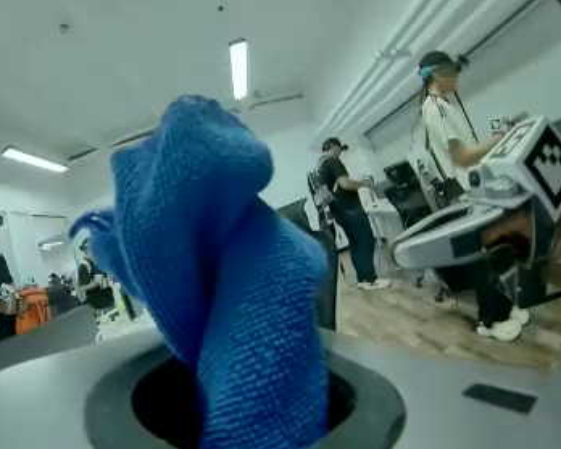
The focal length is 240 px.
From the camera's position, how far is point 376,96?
2586 millimetres

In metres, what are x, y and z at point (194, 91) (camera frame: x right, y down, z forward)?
(-1.255, -2.025, 3.179)

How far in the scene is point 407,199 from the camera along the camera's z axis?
1.799m

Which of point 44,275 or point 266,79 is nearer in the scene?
point 44,275

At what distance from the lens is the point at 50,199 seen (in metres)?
2.811

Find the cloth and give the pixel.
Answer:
[224, 341]

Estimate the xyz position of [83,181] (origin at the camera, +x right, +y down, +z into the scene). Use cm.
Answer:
(-349.8, -72.4, 339.5)

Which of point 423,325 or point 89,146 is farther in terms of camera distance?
point 89,146

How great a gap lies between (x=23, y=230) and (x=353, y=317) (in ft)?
13.260

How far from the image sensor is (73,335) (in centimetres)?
70.4

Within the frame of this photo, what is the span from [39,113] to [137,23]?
1.843 meters

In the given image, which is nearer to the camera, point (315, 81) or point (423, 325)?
point (423, 325)

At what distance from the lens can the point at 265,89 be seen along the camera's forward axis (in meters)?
3.910

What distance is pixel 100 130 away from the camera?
3031mm

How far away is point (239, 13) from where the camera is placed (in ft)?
6.670

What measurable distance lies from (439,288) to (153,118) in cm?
441.0

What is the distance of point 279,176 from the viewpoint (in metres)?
4.200

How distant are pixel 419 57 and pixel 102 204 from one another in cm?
478.9
